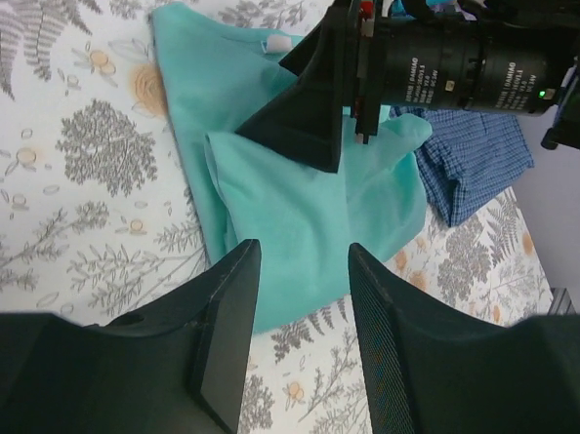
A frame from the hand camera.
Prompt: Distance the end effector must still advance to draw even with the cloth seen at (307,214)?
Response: 10.1 centimetres

